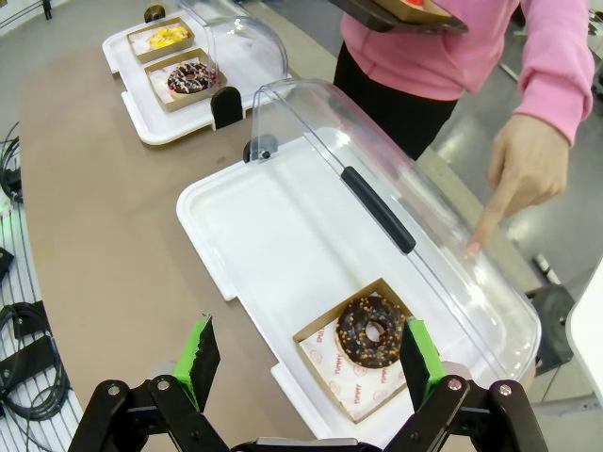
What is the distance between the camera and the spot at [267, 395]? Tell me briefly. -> The spot at [267, 395] lies at roughly 15.2 inches from the camera.
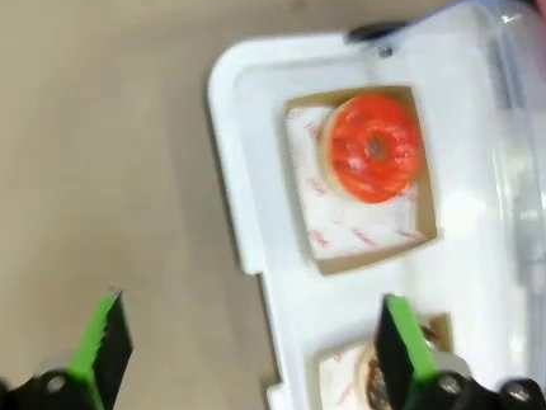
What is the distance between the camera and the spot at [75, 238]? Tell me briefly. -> The spot at [75, 238] lies at roughly 12.9 inches from the camera.
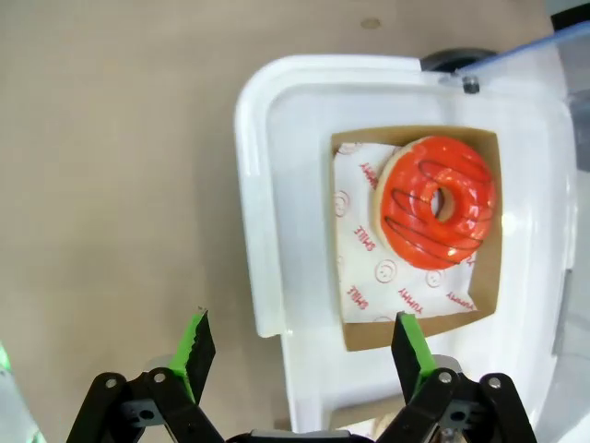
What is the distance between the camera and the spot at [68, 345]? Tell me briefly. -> The spot at [68, 345] lies at roughly 8.7 inches from the camera.
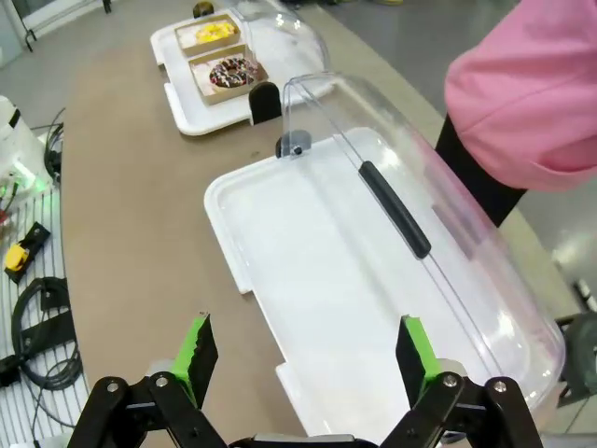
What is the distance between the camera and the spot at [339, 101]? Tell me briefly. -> The spot at [339, 101] lies at roughly 13.5 inches from the camera.
